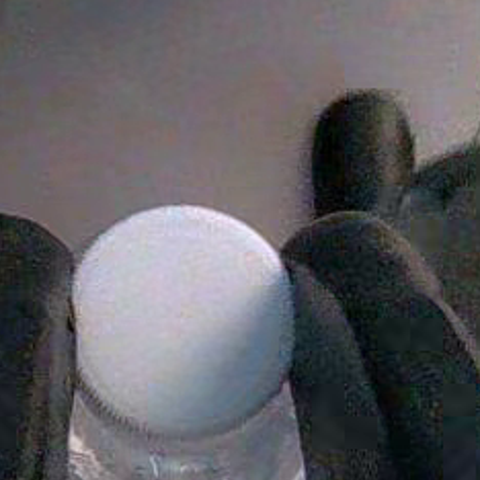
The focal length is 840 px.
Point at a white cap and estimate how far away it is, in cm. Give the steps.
Position in the image: (181, 290)
Endpoints: (183, 206), (183, 435)
Size in pixels = 435 - 206 = 229 px
Physical size ≈ 2.7 cm
Depth = focal length · physical size / size in pixels = 840 · 2.7 / 229 = 9.9 cm
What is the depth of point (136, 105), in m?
0.638
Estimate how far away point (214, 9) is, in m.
0.616
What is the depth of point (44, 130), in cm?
65.5
